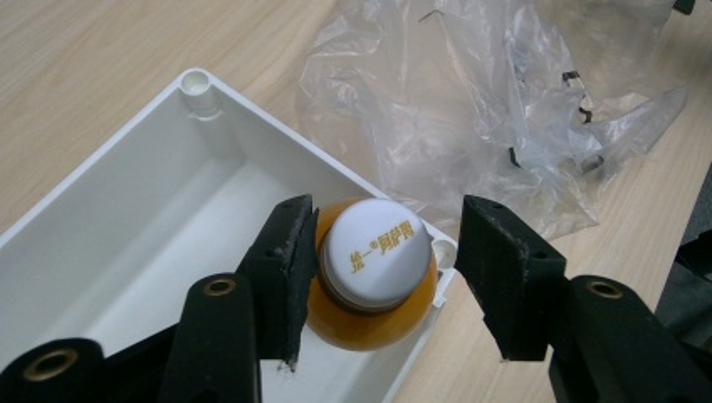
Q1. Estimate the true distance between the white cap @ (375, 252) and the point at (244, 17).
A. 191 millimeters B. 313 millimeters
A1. B

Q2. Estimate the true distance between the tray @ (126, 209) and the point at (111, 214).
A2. 10 millimeters

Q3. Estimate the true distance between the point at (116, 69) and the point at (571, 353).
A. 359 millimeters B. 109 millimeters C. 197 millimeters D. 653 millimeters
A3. A

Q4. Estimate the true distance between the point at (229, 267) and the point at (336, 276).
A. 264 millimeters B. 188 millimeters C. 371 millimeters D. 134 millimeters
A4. B

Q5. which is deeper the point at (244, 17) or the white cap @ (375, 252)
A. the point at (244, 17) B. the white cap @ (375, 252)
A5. A

